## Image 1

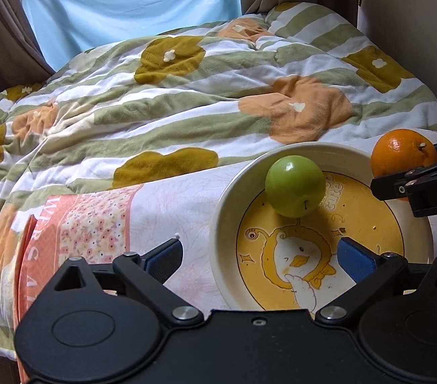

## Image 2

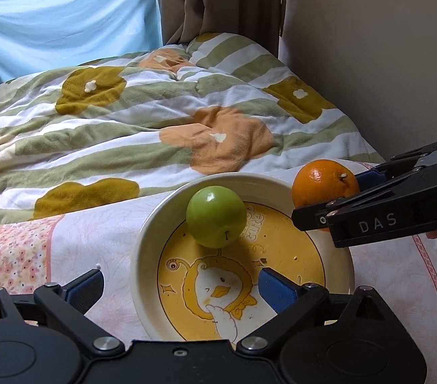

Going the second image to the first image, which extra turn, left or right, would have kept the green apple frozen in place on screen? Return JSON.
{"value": "right"}

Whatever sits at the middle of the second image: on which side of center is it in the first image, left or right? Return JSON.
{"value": "right"}

